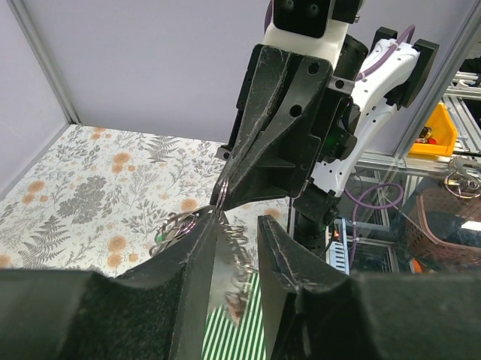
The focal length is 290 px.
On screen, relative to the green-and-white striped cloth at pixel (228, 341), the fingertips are higher.
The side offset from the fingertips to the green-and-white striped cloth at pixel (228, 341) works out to 2.1 centimeters left.
